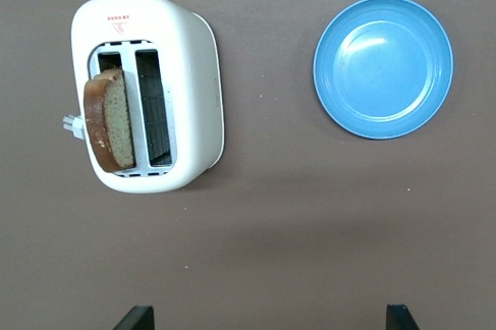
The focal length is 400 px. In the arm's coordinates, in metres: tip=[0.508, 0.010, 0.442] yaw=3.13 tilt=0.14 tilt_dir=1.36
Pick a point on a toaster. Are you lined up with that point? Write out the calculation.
Toaster: at (143, 35)
Going straight down, the gripper lands at: (297, 138)
Offset right in the image: about -0.159 m
Offset up in the image: about 0.141 m
Image right, in the arm's axes = (cos(yaw), sin(yaw)) = (cos(3.13), sin(3.13)) = (-1.000, 0.012)
Image up, in the arm's axes = (-sin(yaw), cos(yaw)) = (-0.012, -1.000)
Move = offset right * image right + offset up * image up = -0.159 * (-1.000, 0.012) + 0.141 * (-0.012, -1.000) = (0.157, -0.143) m
Target = tip + move = (0.508, 0.010) + (0.157, -0.143) = (0.665, -0.133) m
Length of the move = sqrt(0.157^2 + (-0.143)^2) = 0.212 m
Lined up (within 0.02 m)? 0.212 >= 0.02, so no
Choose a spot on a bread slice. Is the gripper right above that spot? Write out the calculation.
Bread slice: at (104, 98)
Going straight down, the gripper lands at: (297, 138)
Offset right in the image: about -0.185 m
Offset up in the image: about 0.078 m
Image right, in the arm's axes = (cos(yaw), sin(yaw)) = (cos(3.13), sin(3.13)) = (-1.000, 0.012)
Image up, in the arm's axes = (-sin(yaw), cos(yaw)) = (-0.012, -1.000)
Move = offset right * image right + offset up * image up = -0.185 * (-1.000, 0.012) + 0.078 * (-0.012, -1.000) = (0.184, -0.080) m
Target = tip + move = (0.508, 0.010) + (0.184, -0.080) = (0.692, -0.070) m
Length of the move = sqrt(0.184^2 + (-0.080)^2) = 0.201 m
Lined up (within 0.02 m)? 0.201 >= 0.02, so no
